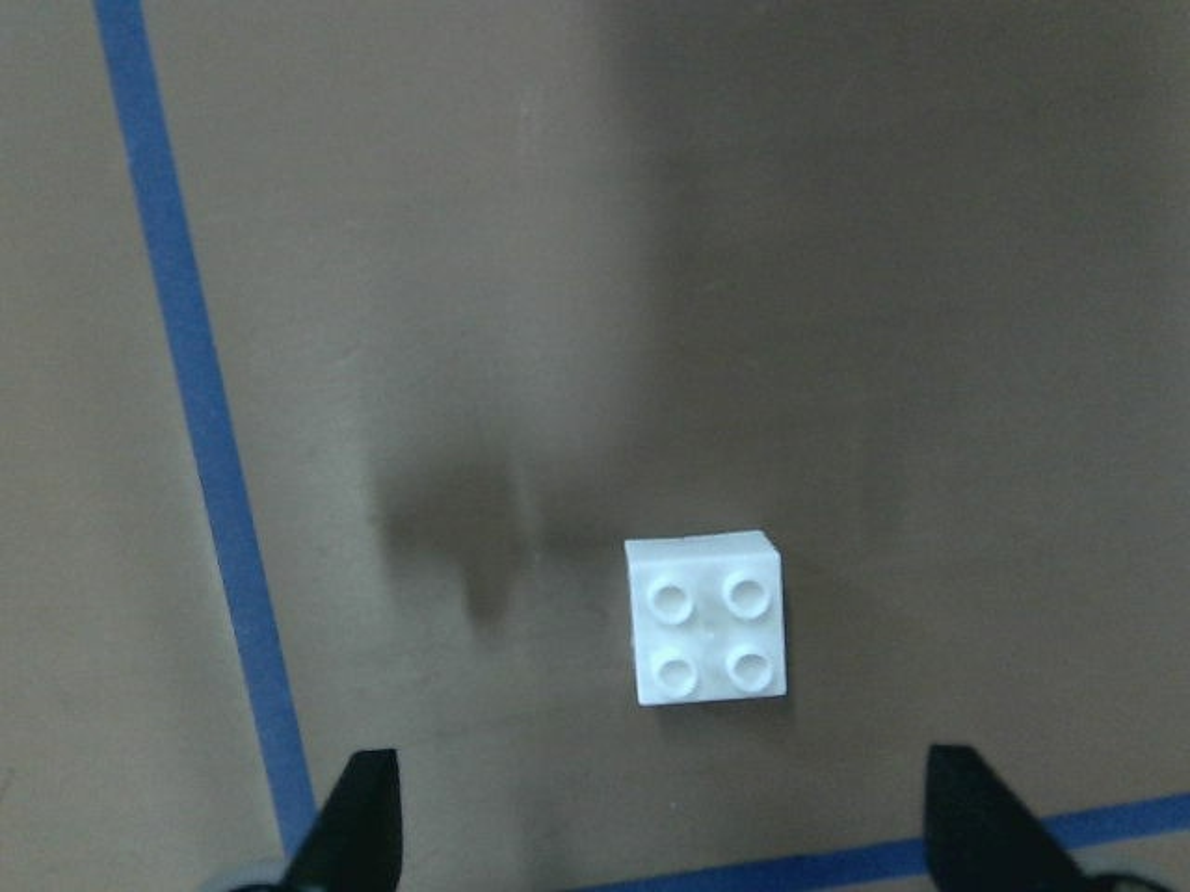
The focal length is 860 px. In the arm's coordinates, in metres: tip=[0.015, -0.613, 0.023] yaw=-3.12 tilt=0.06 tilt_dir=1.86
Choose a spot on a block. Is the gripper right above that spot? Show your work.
Block: pixel (709, 617)
Where the gripper would land: (659, 716)
Offset right in the picture ≈ 0.010 m
Offset up in the picture ≈ 0.021 m
Picture right, in the arm's axes = (cos(yaw), sin(yaw)) = (cos(-3.12), sin(-3.12)) = (-1.000, -0.022)
Picture up, in the arm's axes = (-sin(yaw), cos(yaw)) = (0.022, -1.000)
Move = offset right * picture right + offset up * picture up = 0.010 * (-1.000, -0.022) + 0.021 * (0.022, -1.000) = (-0.010, -0.021) m
Goal = tip + move = (0.015, -0.613) + (-0.010, -0.021) = (0.005, -0.634) m
Distance to move = sqrt((-0.010)^2 + (-0.021)^2) = 0.023 m
Lined up (within 0.02 m)? 0.023 >= 0.02, so no
